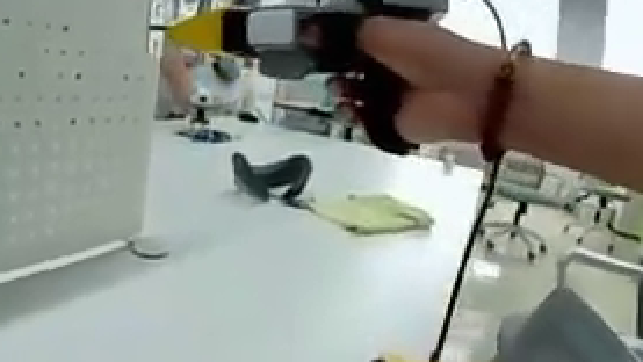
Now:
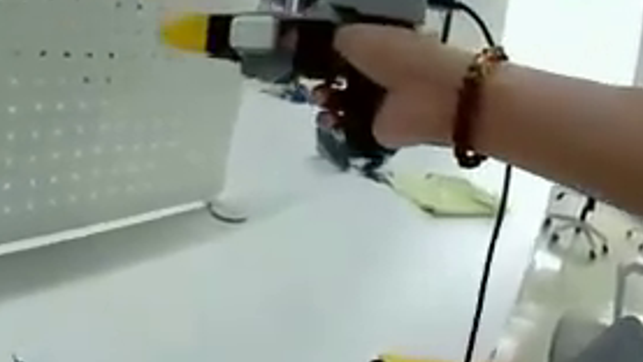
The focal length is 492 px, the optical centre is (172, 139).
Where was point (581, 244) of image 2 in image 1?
[518, 248]
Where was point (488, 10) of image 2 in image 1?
hidden
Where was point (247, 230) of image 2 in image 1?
[173, 265]
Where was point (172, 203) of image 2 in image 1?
[97, 243]
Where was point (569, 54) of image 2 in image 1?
hidden
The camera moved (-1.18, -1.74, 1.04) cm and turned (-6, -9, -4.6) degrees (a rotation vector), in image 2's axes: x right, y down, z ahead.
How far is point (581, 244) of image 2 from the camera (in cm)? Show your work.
Same point in image 1: (518, 248)
Lens distortion: too large to triangulate
Estimated depth ≈ 268.0 cm
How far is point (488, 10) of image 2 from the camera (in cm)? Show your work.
Same point in image 1: hidden, so can't triangulate
Estimated depth ≈ 467.5 cm
